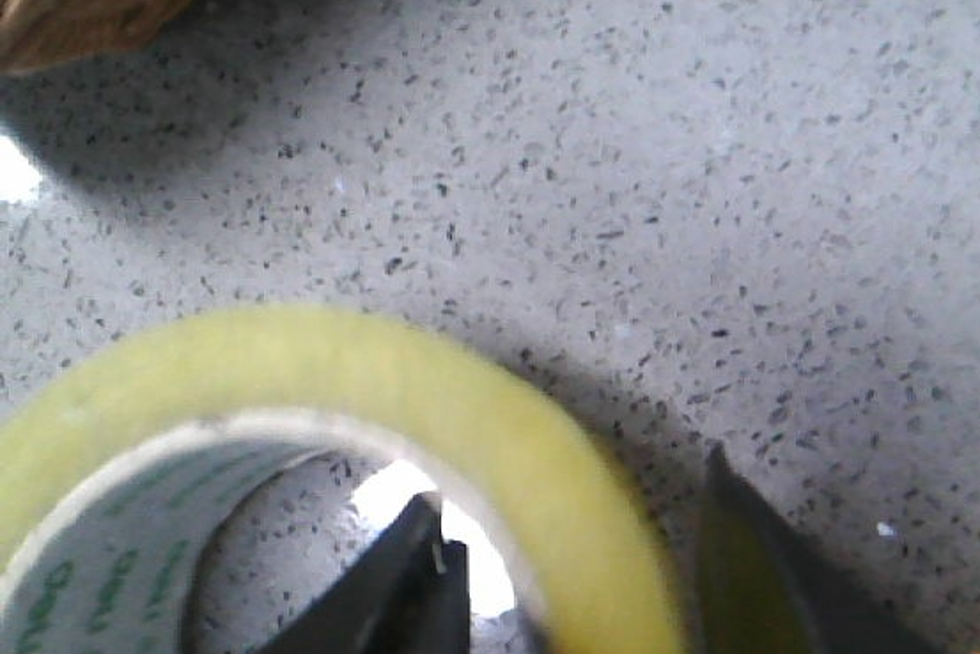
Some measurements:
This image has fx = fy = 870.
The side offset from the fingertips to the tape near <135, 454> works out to 6 cm to the left.
